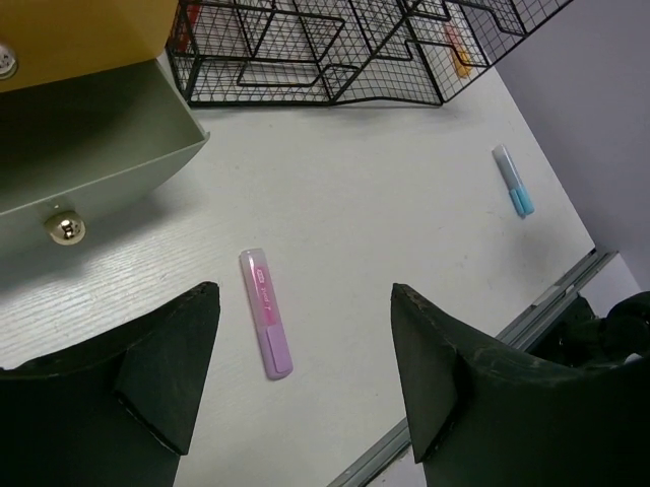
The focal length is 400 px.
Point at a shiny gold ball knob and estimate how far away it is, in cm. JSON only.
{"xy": [66, 227], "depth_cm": 25.4}
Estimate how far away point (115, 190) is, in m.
0.28
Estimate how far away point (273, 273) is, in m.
0.39
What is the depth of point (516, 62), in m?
0.75
